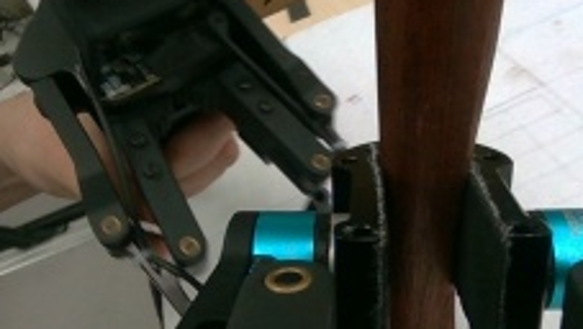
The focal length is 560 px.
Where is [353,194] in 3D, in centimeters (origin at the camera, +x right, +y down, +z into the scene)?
(1.0, 0.5, 8.5)

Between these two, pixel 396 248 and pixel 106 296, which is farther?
pixel 106 296

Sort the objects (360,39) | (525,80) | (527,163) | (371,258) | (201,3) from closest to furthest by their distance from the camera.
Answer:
(371,258) → (201,3) → (527,163) → (525,80) → (360,39)

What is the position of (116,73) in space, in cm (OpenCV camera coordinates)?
(-5.6, -3.0, 18.9)

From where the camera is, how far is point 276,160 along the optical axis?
0.204 m

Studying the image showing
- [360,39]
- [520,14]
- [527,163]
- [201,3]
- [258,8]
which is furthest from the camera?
[258,8]

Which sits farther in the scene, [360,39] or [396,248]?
[360,39]

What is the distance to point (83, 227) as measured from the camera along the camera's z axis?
157.7cm

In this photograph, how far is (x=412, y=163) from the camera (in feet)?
0.281

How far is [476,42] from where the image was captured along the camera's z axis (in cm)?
7.6

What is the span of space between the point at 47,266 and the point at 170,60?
4.784 ft

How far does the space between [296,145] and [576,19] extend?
275 millimetres

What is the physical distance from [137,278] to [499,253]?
1.351 meters

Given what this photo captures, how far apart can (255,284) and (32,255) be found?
164.9 cm

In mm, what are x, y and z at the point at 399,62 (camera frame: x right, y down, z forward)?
(16, -15, 80)

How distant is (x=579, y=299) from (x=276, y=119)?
0.140 meters

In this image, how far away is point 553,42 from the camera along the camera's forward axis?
1.155 ft

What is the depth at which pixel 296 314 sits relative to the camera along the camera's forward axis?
0.202 feet

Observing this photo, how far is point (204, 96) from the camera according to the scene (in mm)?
207

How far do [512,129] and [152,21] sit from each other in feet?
0.684

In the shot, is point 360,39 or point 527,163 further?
point 360,39

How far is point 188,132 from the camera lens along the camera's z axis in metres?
0.227

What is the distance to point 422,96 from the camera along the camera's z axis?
3.15 inches
